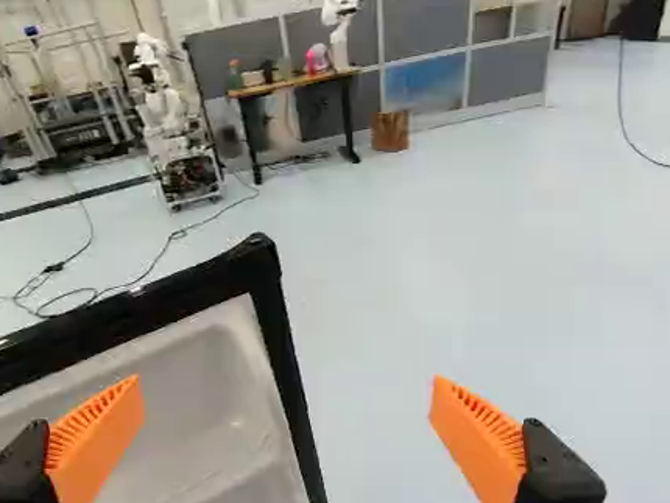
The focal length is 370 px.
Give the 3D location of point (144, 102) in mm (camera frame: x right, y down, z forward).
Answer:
(-1333, -1038, 2604)

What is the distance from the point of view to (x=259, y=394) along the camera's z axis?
0.287 m

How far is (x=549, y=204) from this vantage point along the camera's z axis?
2.281 metres

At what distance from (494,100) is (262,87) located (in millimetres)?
2396

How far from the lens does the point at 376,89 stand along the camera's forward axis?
3793 millimetres

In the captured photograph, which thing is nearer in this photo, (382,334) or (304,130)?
(382,334)

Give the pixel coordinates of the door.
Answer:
(212,427)

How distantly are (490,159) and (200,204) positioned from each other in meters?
2.282

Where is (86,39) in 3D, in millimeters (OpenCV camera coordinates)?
(-3882, -3302, 5805)

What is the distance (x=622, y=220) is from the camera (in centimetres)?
204.9

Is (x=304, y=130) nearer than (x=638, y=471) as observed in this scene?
No

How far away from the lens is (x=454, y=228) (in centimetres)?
215.2

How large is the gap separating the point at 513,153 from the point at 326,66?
64.46 inches

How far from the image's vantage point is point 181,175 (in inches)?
116.15

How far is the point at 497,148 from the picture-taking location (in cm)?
330.4

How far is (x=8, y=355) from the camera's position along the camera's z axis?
211 mm

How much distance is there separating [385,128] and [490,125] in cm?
108.5
